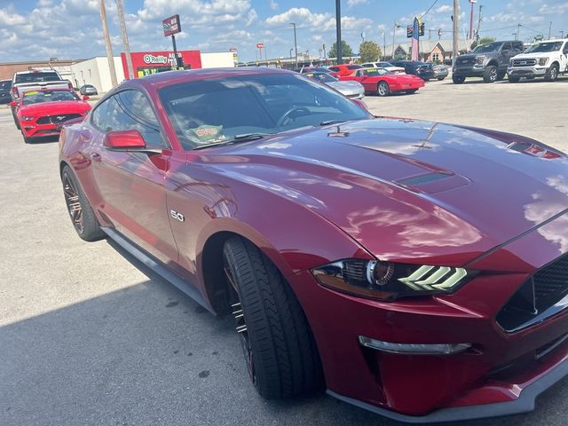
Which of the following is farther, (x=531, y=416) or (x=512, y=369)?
(x=531, y=416)

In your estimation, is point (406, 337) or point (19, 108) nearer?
point (406, 337)

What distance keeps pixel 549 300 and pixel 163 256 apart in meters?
2.17

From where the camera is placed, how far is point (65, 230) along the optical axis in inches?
207

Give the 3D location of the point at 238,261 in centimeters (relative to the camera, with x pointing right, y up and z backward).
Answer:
(-20, -21, -207)

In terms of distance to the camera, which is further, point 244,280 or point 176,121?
point 176,121

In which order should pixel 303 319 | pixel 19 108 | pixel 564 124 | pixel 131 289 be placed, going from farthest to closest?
pixel 19 108, pixel 564 124, pixel 131 289, pixel 303 319

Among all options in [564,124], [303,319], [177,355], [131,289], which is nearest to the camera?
[303,319]

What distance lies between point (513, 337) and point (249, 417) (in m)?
1.21

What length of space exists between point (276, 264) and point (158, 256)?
146 centimetres

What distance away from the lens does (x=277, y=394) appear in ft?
6.82

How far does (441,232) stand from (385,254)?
0.23 meters

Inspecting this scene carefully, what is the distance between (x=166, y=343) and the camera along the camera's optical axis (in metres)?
2.83

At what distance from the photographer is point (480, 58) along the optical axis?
2383 cm

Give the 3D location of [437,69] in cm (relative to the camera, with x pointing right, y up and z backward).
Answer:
(993, 930, -3028)

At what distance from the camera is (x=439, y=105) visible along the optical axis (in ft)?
50.1

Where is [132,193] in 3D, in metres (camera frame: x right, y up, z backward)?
(-1.03, 0.13, -3.19)

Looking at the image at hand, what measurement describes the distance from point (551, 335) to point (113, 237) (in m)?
3.23

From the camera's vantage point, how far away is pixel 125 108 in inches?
144

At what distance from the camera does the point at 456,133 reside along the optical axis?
287cm

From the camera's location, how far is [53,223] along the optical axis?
18.2 ft

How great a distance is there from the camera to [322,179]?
206 centimetres

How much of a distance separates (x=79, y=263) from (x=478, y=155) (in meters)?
3.49
